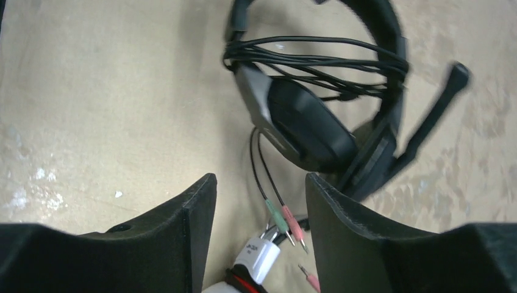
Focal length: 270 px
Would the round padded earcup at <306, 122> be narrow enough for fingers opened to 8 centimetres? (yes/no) yes
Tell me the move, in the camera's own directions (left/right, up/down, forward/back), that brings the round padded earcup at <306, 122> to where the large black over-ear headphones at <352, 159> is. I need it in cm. 3.5 right, 2.5 down, 1.1 forward
